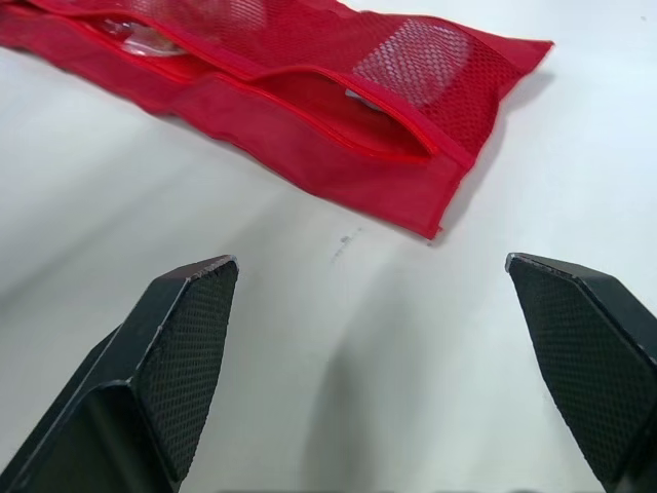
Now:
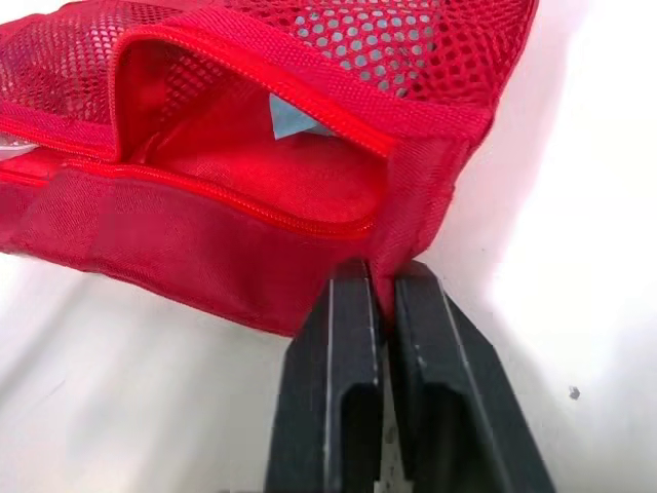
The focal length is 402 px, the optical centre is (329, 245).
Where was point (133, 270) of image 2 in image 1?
[245, 147]
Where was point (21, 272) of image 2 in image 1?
[161, 132]
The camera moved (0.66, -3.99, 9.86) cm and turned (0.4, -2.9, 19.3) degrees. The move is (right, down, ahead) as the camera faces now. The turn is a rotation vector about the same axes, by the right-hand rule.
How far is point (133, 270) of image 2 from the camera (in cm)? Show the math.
Same point in image 1: (245, 147)
Lens distortion: small
With the camera's turn undone = (245, 147) rotated by (-0.4, 2.9, -19.3) degrees = (239, 180)
Disparity in x = 239 - 133 = 106 px
Pixels from centre = 239 - 329 = -90 px
Depth = (focal length · move right - pixels from centre · move ahead) / disparity = (402 · 0.66 - (-90) · 9.86) / 106 = (265.32 - (-887.4)) / 106 = 1152.72 / 106 = 10.9 cm
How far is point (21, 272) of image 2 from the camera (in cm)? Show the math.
Same point in image 1: (161, 132)
Lens distortion: small
With the camera's turn undone = (161, 132) rotated by (-0.4, 2.9, -19.3) degrees = (158, 194)
Disparity in x = 158 - 21 = 137 px
Pixels from centre = 158 - 329 = -171 px
Depth = (focal length · move right - pixels from centre · move ahead) / disparity = (402 · 0.66 - (-171) · 9.86) / 137 = (265.32 - (-1686.06)) / 137 = 1951.38 / 137 = 14.2 cm
